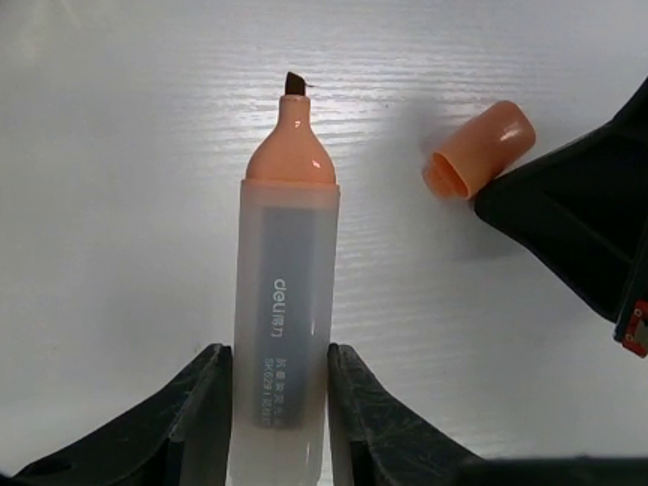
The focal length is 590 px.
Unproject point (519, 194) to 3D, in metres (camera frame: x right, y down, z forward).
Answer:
(0.072, -0.018, 0.220)

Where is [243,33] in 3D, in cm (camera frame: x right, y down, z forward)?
(-3.1, -8.0, 23.2)

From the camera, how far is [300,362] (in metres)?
0.135

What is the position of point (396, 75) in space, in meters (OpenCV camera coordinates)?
(0.029, -0.068, 0.246)

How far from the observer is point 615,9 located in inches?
10.76

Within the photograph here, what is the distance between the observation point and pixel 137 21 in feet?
0.731

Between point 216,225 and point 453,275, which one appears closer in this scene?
point 216,225

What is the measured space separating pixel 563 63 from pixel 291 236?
18.7 cm

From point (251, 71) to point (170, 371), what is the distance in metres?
0.119

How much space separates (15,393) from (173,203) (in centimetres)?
8.9

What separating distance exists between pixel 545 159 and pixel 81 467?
0.182 meters

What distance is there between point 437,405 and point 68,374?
14.4cm

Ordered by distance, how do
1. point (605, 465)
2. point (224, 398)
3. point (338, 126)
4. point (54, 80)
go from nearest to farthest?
point (605, 465) < point (224, 398) < point (54, 80) < point (338, 126)

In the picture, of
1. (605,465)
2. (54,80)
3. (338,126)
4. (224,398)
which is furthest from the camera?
(338,126)

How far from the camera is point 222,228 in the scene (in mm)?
223

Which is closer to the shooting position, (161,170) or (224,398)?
(224,398)

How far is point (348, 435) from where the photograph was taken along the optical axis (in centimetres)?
8.6

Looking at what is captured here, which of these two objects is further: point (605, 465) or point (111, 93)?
point (111, 93)

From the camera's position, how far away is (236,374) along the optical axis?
137 mm

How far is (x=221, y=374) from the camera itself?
4.73 inches

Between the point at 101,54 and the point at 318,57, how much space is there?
0.082 m

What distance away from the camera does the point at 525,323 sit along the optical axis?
0.250 meters

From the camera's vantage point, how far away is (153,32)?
224 millimetres
